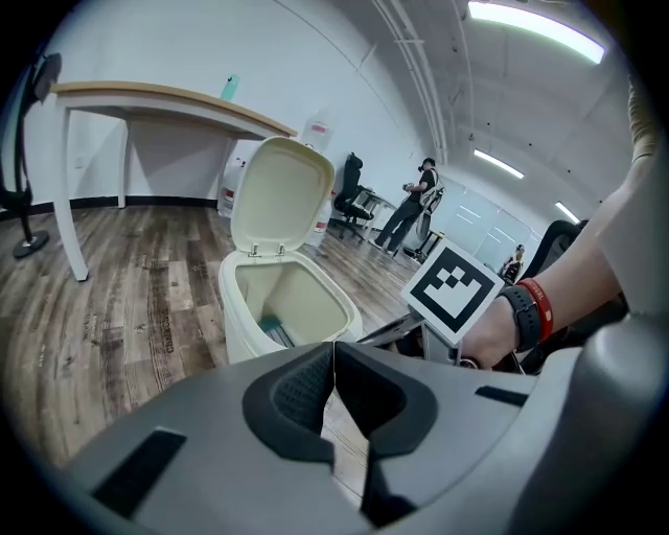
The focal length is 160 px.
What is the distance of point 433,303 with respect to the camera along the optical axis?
13.3 cm

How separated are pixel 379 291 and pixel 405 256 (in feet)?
8.14

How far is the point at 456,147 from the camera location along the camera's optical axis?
4248mm

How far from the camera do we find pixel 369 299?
1320 millimetres

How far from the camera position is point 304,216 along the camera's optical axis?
388 millimetres

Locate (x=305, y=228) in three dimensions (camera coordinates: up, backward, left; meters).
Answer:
(0.093, -0.409, 0.077)

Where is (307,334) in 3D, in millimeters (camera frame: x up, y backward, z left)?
(-222, -468, 85)

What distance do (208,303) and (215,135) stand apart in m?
1.61

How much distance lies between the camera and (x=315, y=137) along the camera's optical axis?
1623mm

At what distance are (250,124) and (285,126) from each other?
17.2cm

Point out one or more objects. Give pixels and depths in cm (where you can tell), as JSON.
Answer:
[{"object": "person", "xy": [412, 203]}, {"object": "wooden table", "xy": [147, 98]}, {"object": "cream trash bin", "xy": [243, 324], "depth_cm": 20.9}]

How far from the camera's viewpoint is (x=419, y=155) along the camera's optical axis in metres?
4.12

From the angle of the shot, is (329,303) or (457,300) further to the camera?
(329,303)

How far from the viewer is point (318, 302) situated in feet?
1.38

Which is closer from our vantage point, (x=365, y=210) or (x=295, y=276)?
(x=295, y=276)

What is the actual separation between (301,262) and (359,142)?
9.647 feet

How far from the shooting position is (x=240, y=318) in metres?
0.21

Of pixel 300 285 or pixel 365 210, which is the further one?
pixel 365 210
